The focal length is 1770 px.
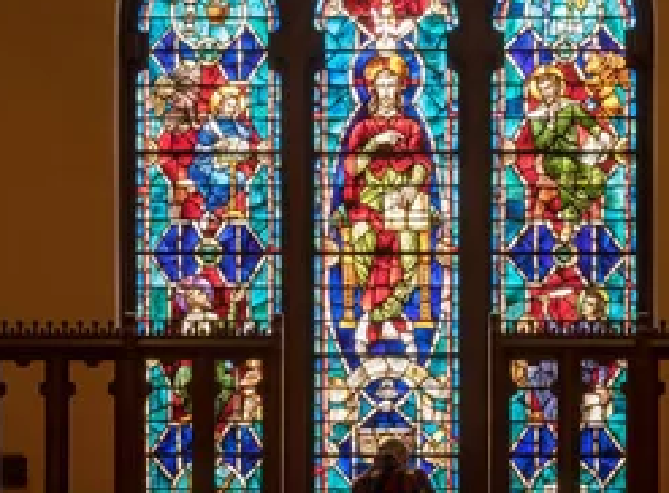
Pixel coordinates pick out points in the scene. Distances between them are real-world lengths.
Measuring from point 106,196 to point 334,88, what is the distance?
1.96m

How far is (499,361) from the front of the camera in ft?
31.1

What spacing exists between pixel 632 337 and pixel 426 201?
4.07 metres

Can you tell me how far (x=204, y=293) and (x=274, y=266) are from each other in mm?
561

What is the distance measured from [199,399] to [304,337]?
12.3 feet

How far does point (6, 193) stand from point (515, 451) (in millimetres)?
4107

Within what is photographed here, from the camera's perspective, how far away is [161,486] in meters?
12.9

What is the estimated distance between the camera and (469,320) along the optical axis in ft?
42.8

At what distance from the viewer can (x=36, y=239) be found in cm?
1268

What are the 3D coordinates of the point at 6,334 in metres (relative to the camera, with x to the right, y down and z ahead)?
(-1.78, 0.48, 9.64)

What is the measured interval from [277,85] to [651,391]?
5084 millimetres

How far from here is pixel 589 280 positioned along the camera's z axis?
1309 cm

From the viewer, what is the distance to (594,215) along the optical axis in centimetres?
1318

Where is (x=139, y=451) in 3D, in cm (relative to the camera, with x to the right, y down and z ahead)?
(-104, 109, 941)

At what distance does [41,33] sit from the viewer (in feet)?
42.2

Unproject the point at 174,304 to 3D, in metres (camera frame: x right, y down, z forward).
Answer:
(-1.19, 0.43, 13.17)

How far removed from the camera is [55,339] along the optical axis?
9.58 m

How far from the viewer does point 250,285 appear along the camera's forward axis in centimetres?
1320
